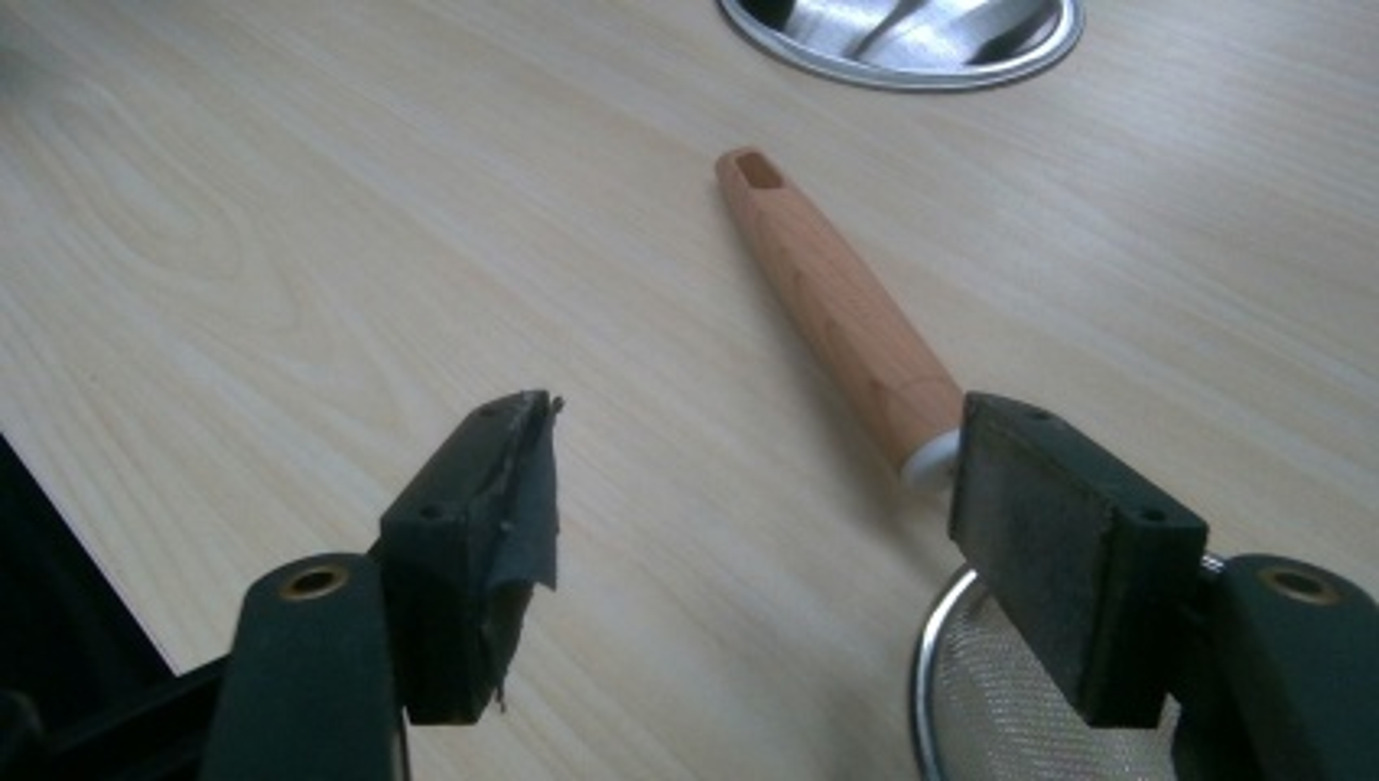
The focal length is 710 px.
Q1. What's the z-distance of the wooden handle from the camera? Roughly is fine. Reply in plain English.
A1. Estimated at 155 mm.

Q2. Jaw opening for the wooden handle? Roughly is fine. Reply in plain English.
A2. Approximately 22 mm.

